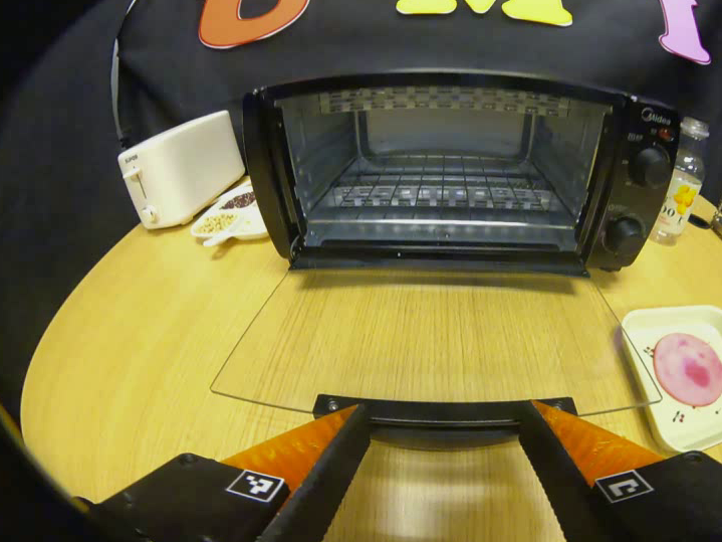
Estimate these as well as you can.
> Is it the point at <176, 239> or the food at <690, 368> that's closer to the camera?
The food at <690, 368>.
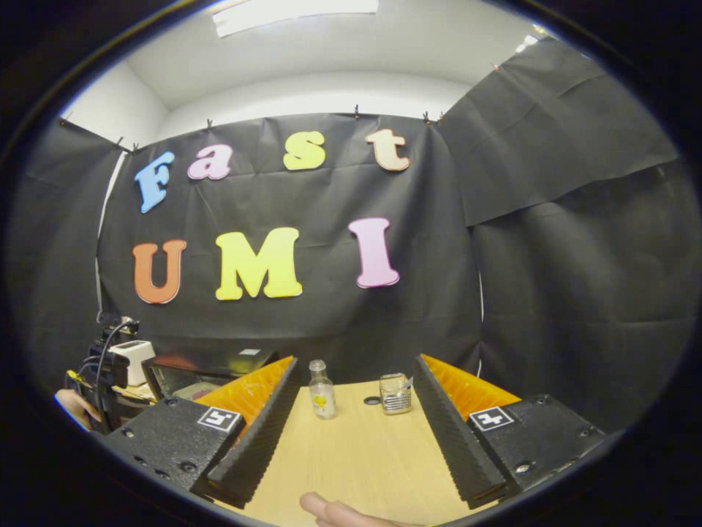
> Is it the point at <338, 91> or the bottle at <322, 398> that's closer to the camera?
The bottle at <322, 398>.
